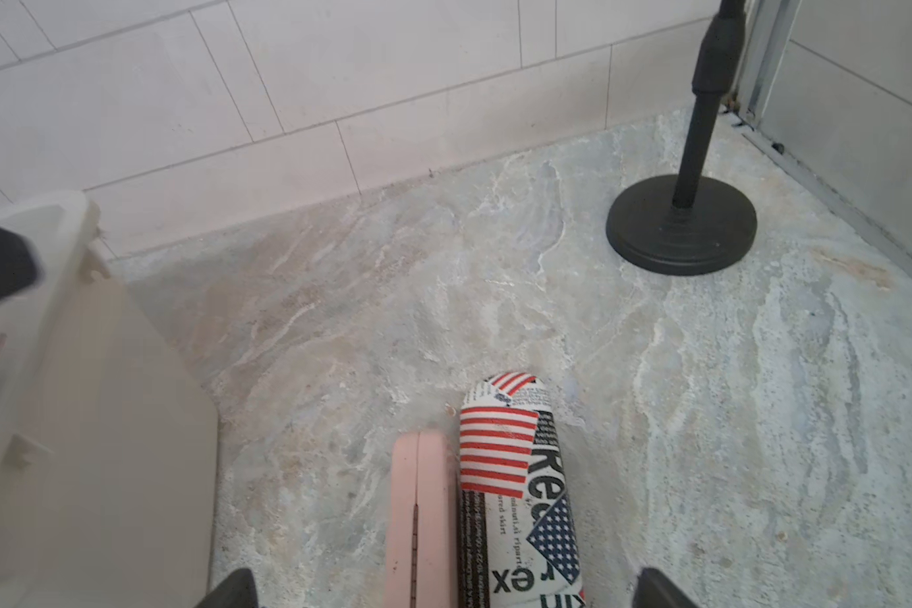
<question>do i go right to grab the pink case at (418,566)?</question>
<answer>No.</answer>
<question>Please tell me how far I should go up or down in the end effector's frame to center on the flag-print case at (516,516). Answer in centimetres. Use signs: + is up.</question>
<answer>-9.7</answer>
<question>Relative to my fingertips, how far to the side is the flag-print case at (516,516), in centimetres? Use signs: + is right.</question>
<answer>+4.0</answer>
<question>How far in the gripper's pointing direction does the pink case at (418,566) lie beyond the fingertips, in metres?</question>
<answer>0.072</answer>
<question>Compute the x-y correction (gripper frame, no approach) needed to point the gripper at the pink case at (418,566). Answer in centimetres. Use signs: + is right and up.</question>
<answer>(-1.1, -8.7)</answer>
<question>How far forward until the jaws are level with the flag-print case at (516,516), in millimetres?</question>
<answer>108</answer>
